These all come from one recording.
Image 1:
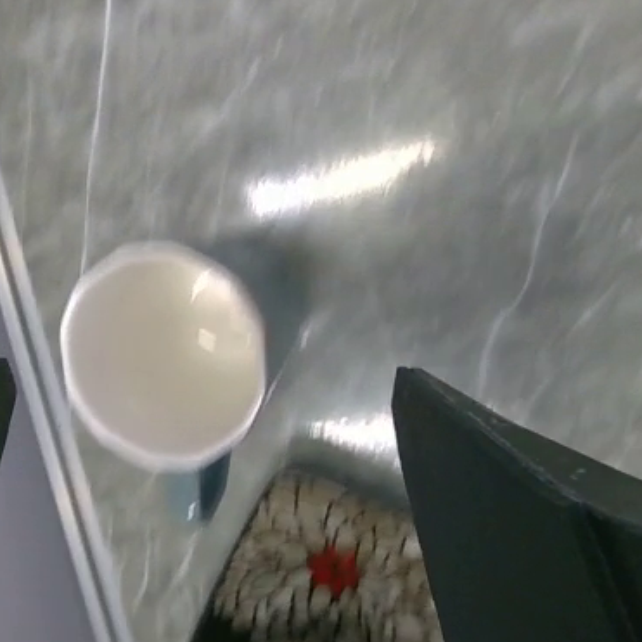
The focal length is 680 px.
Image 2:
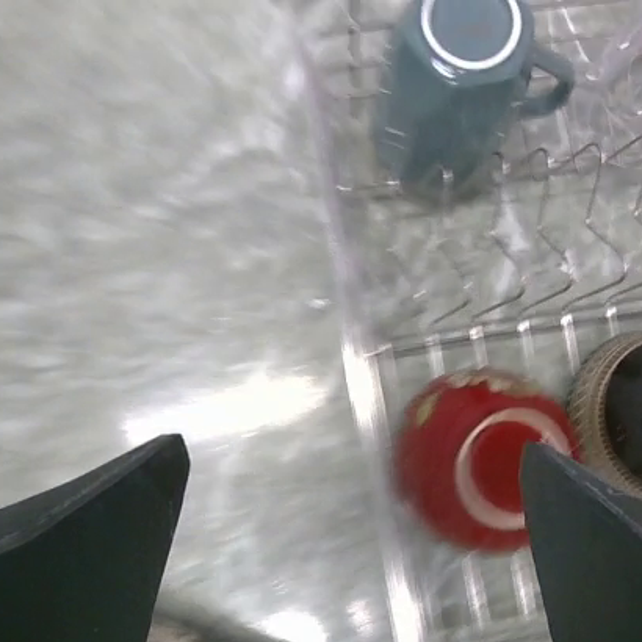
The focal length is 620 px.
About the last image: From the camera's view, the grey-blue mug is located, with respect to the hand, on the right.
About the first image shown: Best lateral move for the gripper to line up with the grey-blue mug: left.
